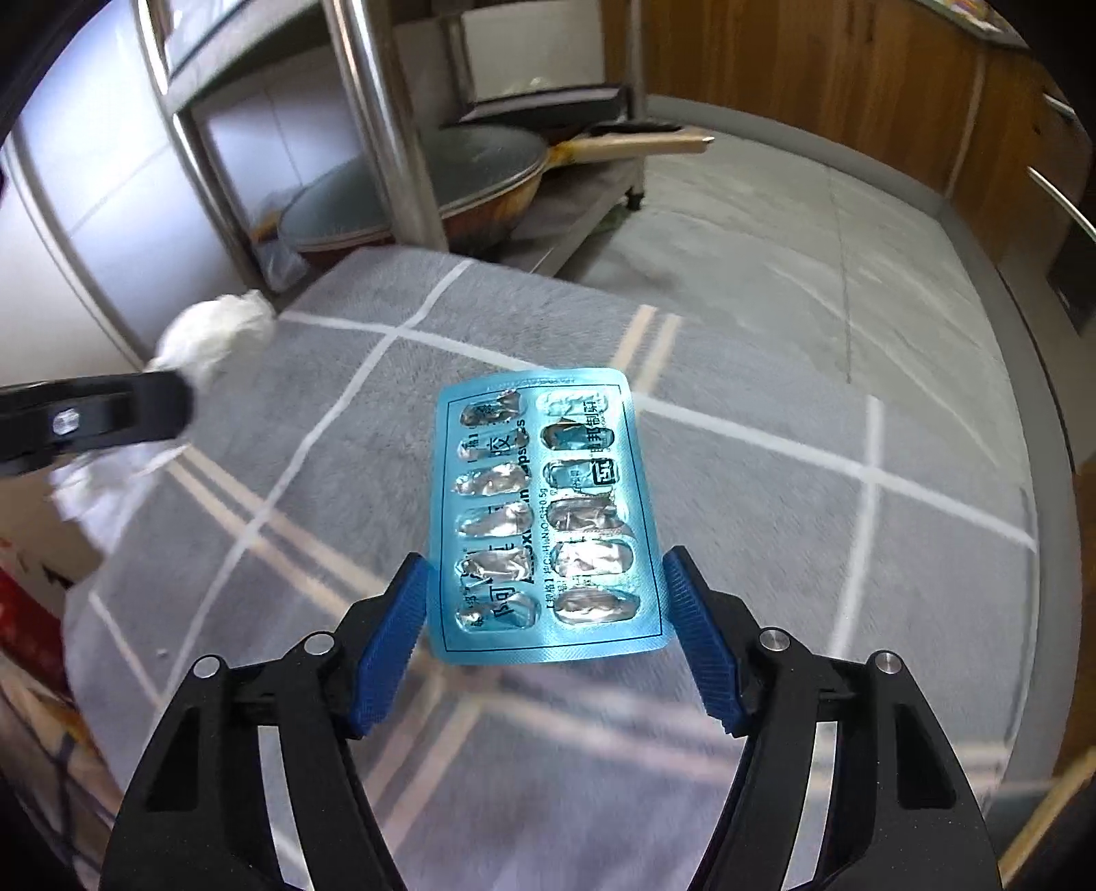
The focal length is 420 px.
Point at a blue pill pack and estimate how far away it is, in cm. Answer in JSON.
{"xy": [546, 564], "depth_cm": 11.1}
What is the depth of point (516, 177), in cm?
33.5
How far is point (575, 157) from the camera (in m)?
0.399
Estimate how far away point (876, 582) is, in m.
0.126
